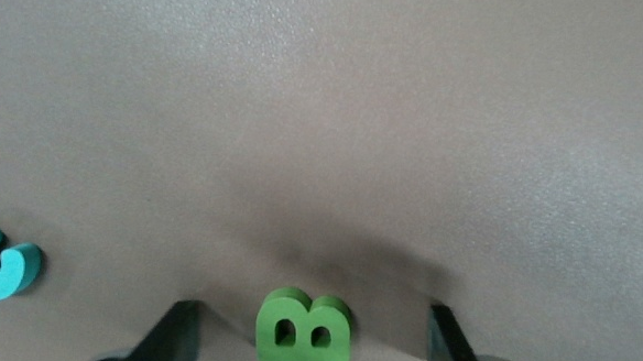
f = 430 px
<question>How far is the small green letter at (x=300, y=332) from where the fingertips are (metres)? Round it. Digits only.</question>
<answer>0.03</answer>
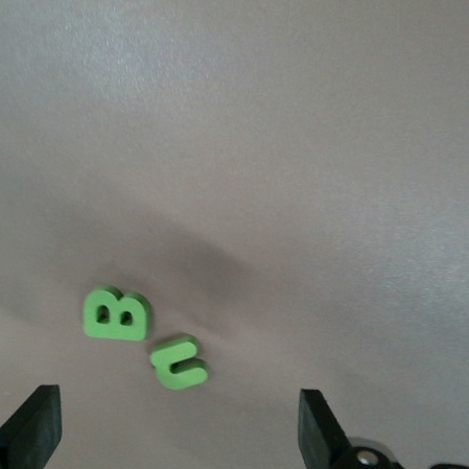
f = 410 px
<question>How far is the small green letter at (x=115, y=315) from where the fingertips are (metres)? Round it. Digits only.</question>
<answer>0.06</answer>
